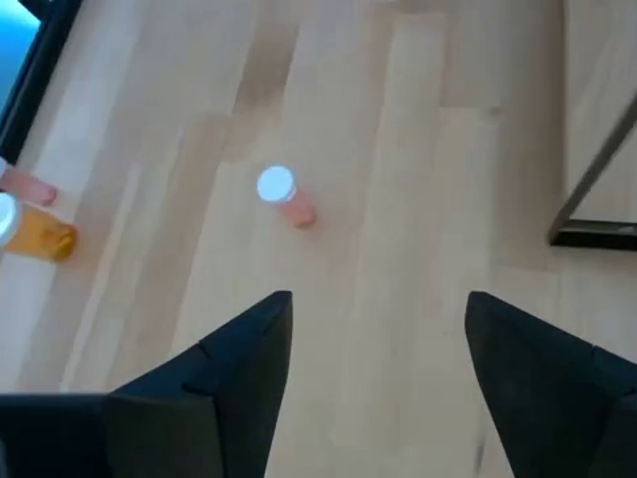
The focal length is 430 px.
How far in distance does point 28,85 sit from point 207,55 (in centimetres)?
20.5

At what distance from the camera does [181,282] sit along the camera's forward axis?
0.363m

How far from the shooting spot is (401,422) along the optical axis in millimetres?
281

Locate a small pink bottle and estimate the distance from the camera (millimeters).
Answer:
(283, 197), 293 millimeters

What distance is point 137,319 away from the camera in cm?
36.4

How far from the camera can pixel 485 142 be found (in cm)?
32.8

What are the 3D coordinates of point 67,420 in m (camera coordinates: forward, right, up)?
(0.035, -0.020, -0.015)

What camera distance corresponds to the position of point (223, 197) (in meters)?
0.379

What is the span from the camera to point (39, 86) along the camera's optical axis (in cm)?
48.5

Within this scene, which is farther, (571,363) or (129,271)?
(129,271)

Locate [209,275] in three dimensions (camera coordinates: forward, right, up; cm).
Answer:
(35.8, -9.0, -3.0)

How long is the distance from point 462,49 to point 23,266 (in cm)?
44.8

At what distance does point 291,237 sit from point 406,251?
93 millimetres

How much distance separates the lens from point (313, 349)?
1.030 ft

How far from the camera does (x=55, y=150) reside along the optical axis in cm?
45.6

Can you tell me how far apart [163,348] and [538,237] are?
0.975ft

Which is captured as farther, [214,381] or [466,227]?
[466,227]

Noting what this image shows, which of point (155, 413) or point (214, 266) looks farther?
point (214, 266)
